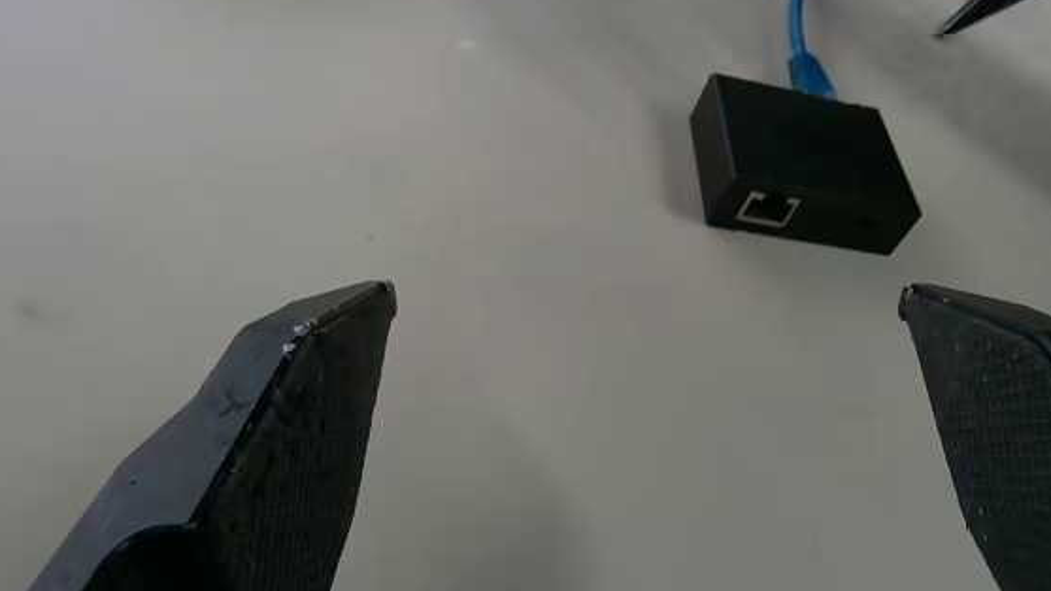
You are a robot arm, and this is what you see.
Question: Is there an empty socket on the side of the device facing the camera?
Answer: Yes, there is an open socket with a light metal rim on that side.

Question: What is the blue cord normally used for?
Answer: Carrying network data

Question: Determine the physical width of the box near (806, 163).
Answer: It measures about 2.3 in.

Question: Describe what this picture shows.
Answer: Two dark gripper fingers reach over a pale, smooth surface, with a small black box that has a network port and a blue cable plugged into it near the upper right.

